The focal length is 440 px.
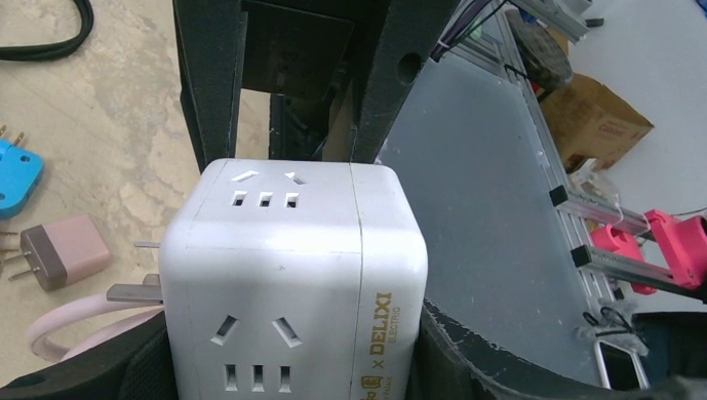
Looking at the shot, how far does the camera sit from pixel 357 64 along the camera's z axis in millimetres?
152

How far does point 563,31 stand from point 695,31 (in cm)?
167.9

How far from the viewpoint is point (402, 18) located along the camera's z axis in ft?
0.423

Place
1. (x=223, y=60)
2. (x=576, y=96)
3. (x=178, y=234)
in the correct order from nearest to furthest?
(x=178, y=234) → (x=223, y=60) → (x=576, y=96)

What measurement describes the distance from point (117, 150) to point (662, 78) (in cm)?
289.1

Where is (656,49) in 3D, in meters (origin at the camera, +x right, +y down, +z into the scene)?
(1.679, -0.833, 2.561)

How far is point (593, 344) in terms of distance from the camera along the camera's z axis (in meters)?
0.613

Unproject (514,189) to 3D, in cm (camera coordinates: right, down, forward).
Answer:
(25.3, -1.6, 71.2)

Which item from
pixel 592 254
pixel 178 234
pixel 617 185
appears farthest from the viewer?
pixel 617 185

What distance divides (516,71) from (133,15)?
0.783 meters

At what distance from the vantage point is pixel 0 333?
26.4 centimetres

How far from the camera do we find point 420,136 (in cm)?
63.7

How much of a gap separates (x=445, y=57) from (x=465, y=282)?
45.3cm

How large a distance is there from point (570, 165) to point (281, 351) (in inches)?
101.32

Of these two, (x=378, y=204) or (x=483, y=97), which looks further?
(x=483, y=97)

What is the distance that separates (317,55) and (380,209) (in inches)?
3.43

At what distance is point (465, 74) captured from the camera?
0.825 m

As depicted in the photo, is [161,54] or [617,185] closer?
[161,54]

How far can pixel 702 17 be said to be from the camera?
2416 mm

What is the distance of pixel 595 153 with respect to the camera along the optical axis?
2.393 m

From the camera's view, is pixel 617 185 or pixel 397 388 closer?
pixel 397 388

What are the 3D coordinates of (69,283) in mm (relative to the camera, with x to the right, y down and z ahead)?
(-200, 59, 294)

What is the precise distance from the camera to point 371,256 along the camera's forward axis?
91 millimetres
